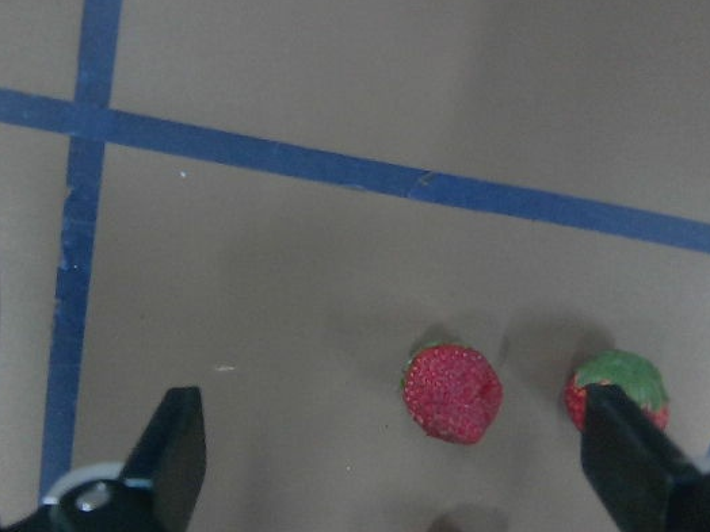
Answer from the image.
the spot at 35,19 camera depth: 169 mm.
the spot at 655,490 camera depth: 112 mm.
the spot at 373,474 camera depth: 231 mm.
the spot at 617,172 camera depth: 202 mm.
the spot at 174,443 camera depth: 123 mm.
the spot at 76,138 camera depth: 180 mm.
